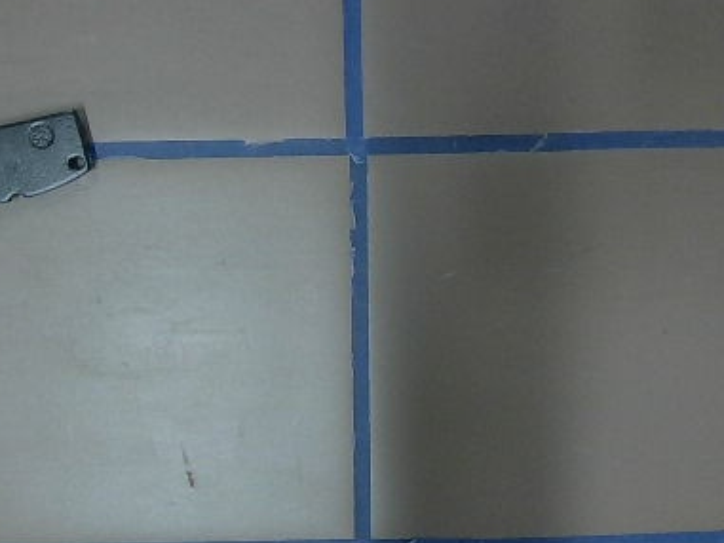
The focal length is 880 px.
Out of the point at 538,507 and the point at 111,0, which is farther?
the point at 538,507

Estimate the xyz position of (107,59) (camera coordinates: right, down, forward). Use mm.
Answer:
(-142, -118, 495)

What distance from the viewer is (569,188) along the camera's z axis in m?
0.509

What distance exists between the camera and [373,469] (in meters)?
0.524

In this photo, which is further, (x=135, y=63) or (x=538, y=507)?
(x=538, y=507)

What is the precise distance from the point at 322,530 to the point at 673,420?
0.721 feet

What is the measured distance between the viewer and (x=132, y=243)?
1.660ft

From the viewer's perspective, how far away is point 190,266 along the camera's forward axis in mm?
508

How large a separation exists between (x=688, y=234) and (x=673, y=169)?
0.126 feet

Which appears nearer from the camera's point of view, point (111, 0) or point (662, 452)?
point (111, 0)

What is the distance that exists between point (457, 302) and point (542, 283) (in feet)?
0.166

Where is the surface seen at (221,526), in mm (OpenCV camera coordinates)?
(-85, 155, 525)

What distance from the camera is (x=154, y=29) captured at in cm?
49.3

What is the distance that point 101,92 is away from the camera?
0.496 meters

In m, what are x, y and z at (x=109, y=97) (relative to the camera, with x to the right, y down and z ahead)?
(-0.142, -0.098, 0.497)

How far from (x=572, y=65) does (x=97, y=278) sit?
296 millimetres

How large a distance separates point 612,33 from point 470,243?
14.0cm

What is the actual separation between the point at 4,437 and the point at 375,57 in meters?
0.311

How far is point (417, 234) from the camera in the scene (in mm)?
509

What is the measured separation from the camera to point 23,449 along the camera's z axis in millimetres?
517

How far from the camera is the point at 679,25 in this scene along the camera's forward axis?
0.501m
